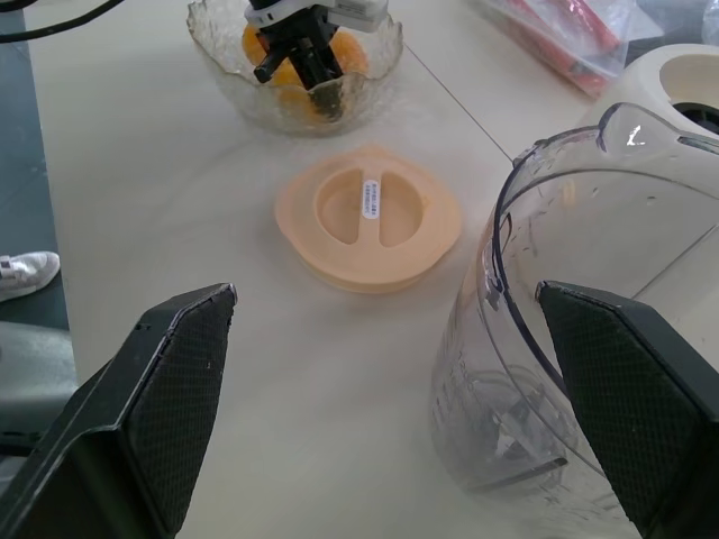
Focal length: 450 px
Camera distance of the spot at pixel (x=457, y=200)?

0.377 metres

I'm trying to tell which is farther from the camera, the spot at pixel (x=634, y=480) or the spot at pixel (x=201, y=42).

The spot at pixel (x=201, y=42)

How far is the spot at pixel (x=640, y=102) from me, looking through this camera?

0.236 metres

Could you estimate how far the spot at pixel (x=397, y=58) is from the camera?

0.391 metres

